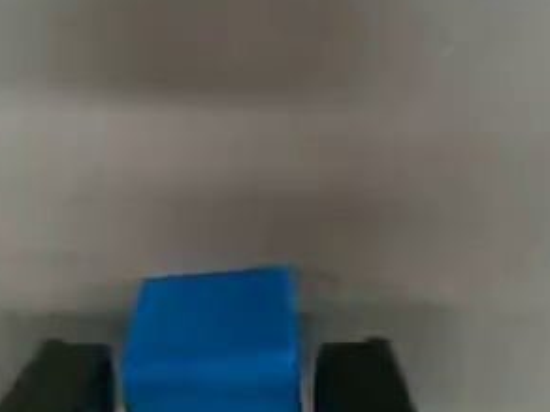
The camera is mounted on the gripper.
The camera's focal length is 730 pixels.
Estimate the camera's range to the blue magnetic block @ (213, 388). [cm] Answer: Roughly 13.7 cm
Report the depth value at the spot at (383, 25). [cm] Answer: Roughly 14.9 cm
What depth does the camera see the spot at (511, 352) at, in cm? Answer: Roughly 18.2 cm
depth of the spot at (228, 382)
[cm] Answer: Roughly 13.7 cm
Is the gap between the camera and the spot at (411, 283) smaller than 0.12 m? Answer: No
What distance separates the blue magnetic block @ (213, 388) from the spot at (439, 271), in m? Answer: Roughly 0.064 m
